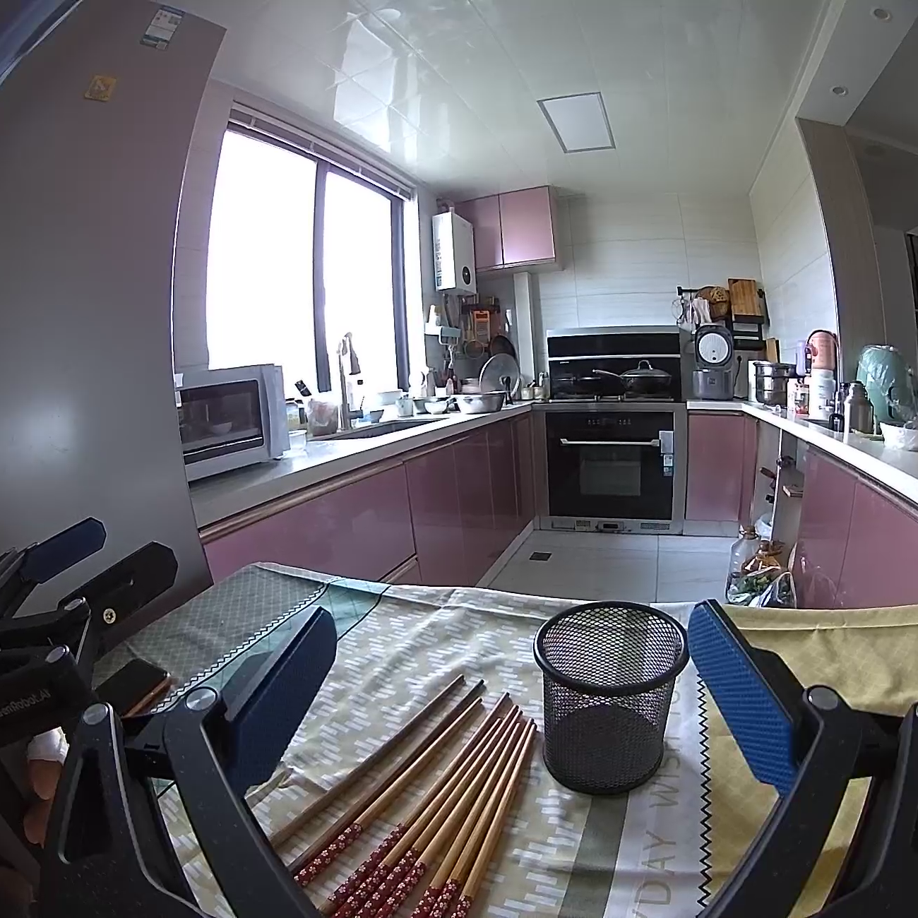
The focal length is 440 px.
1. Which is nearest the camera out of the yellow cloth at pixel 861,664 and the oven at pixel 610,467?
The nearer one is the yellow cloth.
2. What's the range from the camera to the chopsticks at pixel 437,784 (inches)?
About 9.0in.
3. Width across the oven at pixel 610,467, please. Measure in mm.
Maybe 836mm.
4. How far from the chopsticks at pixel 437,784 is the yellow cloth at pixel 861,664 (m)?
I get 0.363m.
